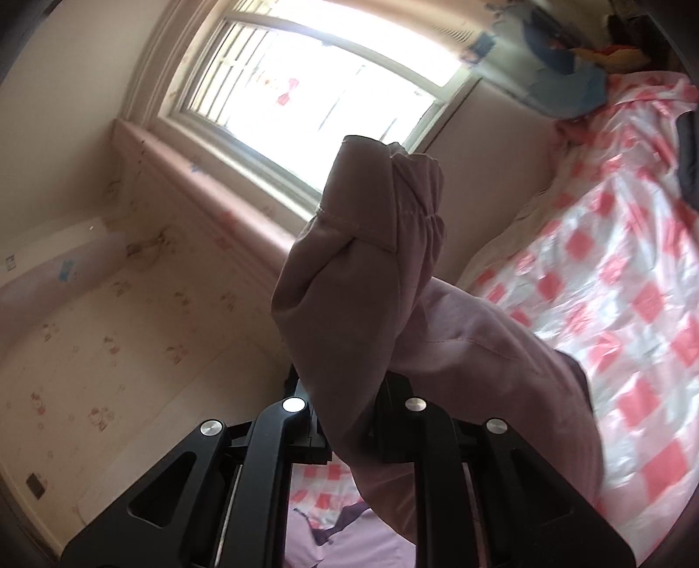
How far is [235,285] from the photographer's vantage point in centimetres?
130.8

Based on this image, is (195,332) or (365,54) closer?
(365,54)

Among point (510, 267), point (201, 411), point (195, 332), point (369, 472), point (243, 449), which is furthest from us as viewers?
point (195, 332)

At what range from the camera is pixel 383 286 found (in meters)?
0.080

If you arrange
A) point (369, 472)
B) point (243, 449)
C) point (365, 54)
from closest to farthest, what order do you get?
point (243, 449) < point (369, 472) < point (365, 54)

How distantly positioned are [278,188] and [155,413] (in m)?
1.162

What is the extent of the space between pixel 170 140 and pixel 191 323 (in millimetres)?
1047

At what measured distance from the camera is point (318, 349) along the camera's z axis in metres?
0.079

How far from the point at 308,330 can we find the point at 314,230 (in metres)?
0.030

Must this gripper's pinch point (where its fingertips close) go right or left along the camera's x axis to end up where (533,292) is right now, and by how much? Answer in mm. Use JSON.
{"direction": "right", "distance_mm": 409}

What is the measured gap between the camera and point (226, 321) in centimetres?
140.6

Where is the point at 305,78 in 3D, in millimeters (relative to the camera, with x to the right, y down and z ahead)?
(-188, -900, 916)

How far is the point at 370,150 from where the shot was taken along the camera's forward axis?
7.9 cm

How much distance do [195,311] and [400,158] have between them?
155.1cm

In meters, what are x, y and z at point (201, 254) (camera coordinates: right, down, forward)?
(-0.797, -0.165, 1.310)

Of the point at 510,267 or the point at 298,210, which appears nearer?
the point at 510,267

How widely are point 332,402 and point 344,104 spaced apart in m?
1.141

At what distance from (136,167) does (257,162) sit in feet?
2.553

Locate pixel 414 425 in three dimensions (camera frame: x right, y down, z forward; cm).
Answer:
(2.0, 4.3, 7.2)

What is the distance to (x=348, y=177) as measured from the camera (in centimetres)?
7.8

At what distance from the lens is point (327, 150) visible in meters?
1.046

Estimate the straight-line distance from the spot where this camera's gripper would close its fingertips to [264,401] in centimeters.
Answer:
128.7

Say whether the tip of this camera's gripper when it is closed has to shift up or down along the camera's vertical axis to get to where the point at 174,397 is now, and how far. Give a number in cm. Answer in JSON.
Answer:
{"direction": "down", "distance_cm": 47.5}

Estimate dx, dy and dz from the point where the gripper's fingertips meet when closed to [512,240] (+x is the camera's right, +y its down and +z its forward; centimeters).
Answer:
(49.7, -17.1, 57.6)

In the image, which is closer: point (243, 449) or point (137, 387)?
point (243, 449)

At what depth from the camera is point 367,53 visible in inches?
29.49

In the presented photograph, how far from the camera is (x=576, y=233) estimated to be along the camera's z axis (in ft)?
1.363
